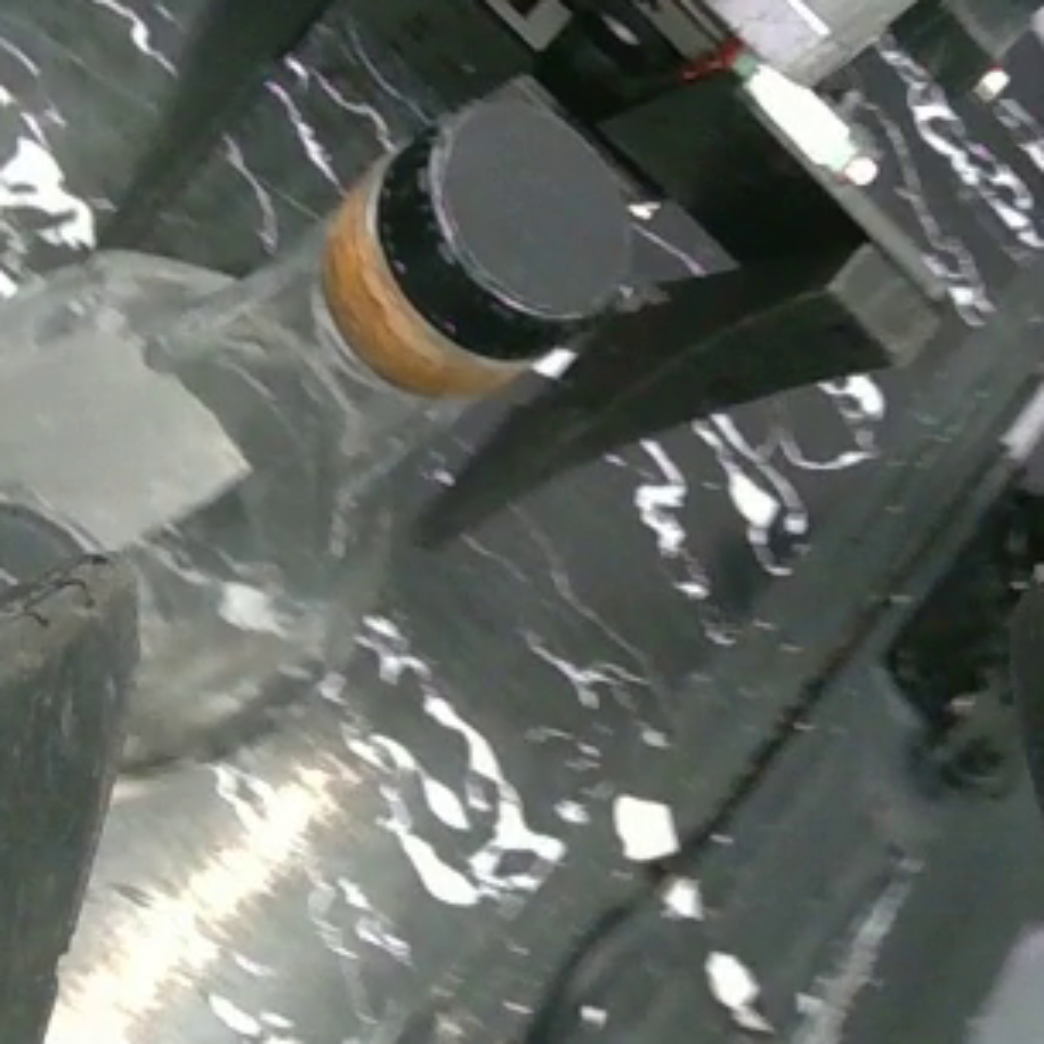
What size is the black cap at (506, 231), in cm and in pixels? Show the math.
Physical span ≈ 2.6 cm
Opposite edges: (429, 138), (584, 325)
Span in the image = √((584 - 429)² + (325 - 138)²) = 243 px
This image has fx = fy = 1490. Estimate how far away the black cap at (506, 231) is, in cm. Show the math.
Distance = focal length · physical span / span in the image = 1490 · 2.6 / 243 = 15.9 cm
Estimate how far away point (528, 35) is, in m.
0.281
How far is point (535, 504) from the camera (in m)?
0.468
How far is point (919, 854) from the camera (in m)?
0.514
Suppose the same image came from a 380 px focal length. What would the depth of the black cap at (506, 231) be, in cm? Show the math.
Distance = focal length · physical span / span in the image = 380 · 2.6 / 243 = 4.1 cm
